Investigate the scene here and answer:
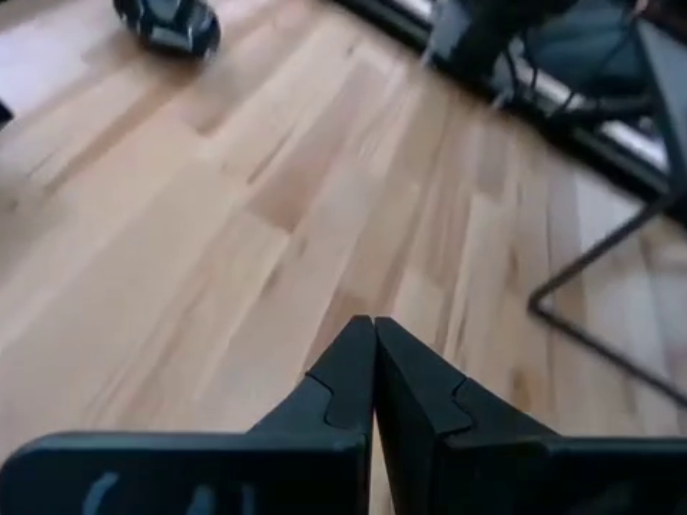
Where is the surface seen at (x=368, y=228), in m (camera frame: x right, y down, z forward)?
(0.020, -0.023, 0.368)

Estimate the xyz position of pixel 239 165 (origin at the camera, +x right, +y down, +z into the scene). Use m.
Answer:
(-0.078, -0.069, 0.349)

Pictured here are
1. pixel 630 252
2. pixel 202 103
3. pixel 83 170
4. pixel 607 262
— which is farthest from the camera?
pixel 630 252

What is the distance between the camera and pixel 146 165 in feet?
1.025

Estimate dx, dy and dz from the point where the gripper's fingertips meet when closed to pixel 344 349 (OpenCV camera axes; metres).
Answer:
(-0.008, -0.003, -0.024)

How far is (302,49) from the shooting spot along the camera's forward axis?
1.586ft

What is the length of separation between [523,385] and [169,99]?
344 millimetres

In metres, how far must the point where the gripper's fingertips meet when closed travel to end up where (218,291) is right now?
0.190

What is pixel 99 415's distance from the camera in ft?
0.708

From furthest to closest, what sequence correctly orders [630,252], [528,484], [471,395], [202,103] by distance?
[630,252], [202,103], [471,395], [528,484]

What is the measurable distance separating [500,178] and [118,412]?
1.388ft

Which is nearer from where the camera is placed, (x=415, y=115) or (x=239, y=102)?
(x=239, y=102)

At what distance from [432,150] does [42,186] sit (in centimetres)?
34.3

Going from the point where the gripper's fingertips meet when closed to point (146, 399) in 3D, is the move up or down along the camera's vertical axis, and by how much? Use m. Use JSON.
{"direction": "down", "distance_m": 0.051}

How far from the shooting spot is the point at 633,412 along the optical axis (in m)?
0.372

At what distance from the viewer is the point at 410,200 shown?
0.409 meters

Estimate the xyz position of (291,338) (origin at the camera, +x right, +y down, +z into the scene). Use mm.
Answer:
(-32, 49, 283)

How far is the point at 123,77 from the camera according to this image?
0.351 metres

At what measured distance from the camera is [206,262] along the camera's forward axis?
0.945 ft

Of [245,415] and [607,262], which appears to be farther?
[607,262]

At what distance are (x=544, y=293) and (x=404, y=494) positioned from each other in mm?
344

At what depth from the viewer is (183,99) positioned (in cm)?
36.5

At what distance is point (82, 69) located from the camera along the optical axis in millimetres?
337

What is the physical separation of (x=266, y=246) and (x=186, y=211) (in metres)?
0.057

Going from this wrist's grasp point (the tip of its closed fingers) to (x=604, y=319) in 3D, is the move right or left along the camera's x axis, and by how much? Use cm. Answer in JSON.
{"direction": "right", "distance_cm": 23.3}

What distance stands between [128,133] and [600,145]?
1.858 feet
